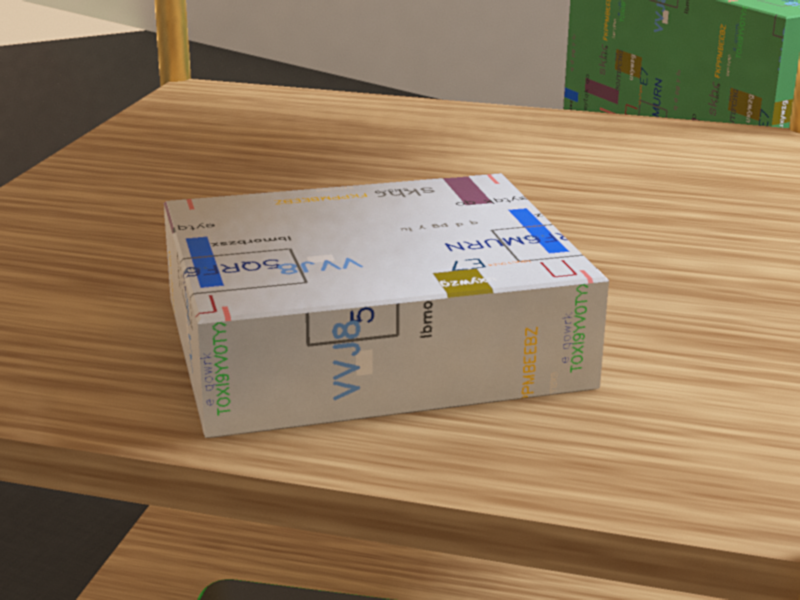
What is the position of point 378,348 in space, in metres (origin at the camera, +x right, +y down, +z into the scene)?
(-0.005, 0.011, 0.288)

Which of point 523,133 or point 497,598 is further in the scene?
point 497,598

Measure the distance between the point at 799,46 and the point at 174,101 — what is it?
0.967 feet

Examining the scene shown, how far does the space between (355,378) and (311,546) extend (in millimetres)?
284

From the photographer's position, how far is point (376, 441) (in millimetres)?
286

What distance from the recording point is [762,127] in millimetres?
500

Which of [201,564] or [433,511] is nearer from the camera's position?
[433,511]

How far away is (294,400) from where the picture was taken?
0.944 ft

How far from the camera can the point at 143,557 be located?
21.61 inches

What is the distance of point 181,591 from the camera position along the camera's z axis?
0.53 m

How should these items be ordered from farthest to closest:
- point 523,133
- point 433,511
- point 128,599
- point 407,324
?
point 128,599 → point 523,133 → point 407,324 → point 433,511

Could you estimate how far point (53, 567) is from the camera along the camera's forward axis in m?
0.56

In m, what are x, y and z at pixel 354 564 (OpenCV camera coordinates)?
(-0.019, 0.112, 0.546)

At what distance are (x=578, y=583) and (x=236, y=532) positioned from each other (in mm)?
150

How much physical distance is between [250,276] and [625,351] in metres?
0.10

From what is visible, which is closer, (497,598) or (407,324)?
(407,324)

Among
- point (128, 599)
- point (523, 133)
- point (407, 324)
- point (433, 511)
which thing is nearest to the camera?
point (433, 511)

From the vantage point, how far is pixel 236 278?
29.4 cm

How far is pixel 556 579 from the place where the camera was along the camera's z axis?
1.764 ft

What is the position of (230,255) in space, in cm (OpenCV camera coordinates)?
(-4.0, -1.1, 30.6)

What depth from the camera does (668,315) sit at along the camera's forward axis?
346 millimetres

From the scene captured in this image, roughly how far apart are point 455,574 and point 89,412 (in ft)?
0.91

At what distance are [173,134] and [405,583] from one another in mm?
206
